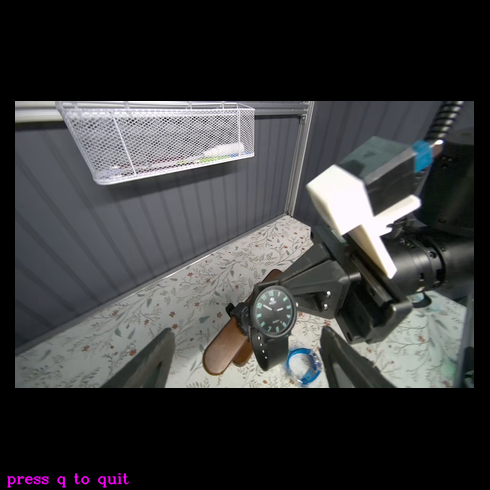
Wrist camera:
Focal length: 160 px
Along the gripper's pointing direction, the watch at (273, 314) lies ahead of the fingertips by 3.2 cm.
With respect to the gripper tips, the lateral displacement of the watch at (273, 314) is 2.4 cm right.
